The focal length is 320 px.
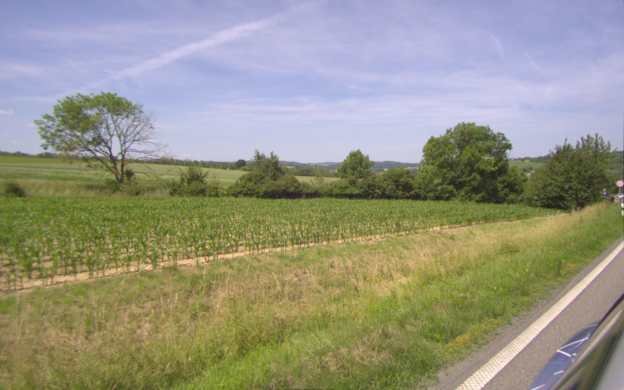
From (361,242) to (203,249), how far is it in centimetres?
613

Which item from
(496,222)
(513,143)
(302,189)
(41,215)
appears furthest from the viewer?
(513,143)

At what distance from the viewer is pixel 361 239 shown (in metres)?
14.2

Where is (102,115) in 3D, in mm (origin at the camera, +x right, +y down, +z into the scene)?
(-23694, -8428, 37168)

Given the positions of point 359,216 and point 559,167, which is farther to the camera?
point 559,167

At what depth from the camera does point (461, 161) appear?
4515cm

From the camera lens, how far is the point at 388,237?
1435 centimetres

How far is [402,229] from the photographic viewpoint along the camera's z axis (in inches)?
680

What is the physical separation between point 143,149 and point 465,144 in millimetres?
44984

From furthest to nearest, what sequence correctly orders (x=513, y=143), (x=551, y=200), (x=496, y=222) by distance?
(x=513, y=143) → (x=551, y=200) → (x=496, y=222)

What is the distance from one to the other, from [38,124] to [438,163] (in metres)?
48.3

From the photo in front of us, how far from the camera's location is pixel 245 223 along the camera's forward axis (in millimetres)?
14698

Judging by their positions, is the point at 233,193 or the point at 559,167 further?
the point at 559,167

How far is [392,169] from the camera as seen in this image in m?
44.6

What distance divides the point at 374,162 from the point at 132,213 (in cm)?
3012

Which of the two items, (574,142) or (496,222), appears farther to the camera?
(574,142)

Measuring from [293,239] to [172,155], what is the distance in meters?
33.9

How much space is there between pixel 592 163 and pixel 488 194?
11652 millimetres

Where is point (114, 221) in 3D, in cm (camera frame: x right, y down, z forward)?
(-830, 125, 1389)

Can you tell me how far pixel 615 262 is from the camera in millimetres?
6990

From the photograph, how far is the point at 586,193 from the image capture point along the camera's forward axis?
38.4 metres

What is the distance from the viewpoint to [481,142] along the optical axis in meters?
44.2

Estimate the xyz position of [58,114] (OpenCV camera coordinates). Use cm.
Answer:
(-2604, -766, 3363)
